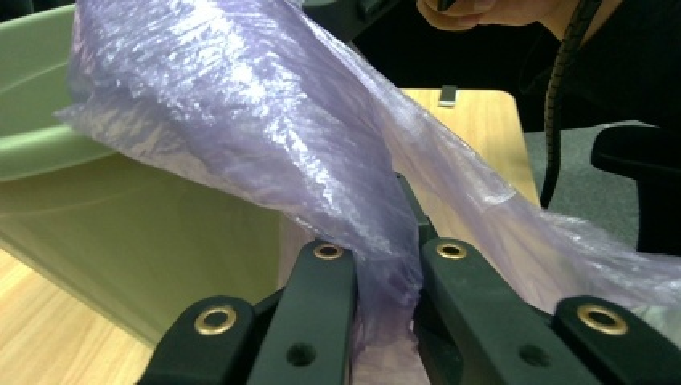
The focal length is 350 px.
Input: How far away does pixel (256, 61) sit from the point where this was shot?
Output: Roughly 8.9 cm
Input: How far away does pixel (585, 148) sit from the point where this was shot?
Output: Roughly 127.6 cm
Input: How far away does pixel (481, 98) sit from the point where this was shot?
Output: Roughly 46.6 cm
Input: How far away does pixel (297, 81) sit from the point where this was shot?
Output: Roughly 9.0 cm
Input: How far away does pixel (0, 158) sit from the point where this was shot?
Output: Roughly 9.5 cm
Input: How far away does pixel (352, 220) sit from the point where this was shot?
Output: Roughly 7.9 cm
